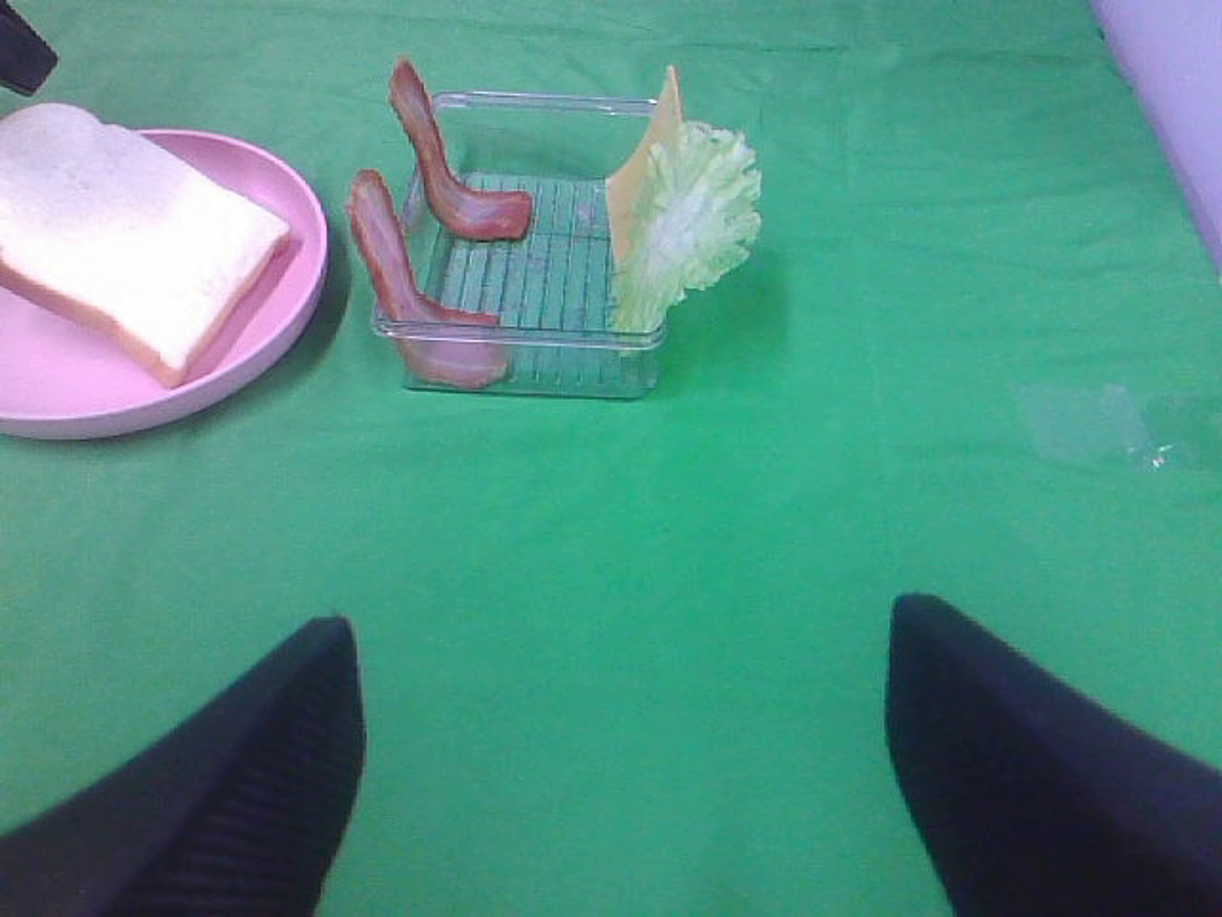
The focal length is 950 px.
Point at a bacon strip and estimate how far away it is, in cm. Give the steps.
Location: (472, 214)
Edges: (392, 104), (510, 237)
Size in pixels = sqrt((510 - 392)^2 + (237 - 104)^2) = 178 px
Real size ≈ 9.4 cm
Distance = focal length * real size / size in pixels = 950 * 9.4 / 178 = 50.2 cm
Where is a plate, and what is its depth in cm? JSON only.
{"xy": [69, 386], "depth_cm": 44.4}
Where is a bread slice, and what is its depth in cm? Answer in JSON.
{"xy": [121, 237], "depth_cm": 47.6}
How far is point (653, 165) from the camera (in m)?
0.468
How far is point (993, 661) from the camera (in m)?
0.098
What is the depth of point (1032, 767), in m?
0.086
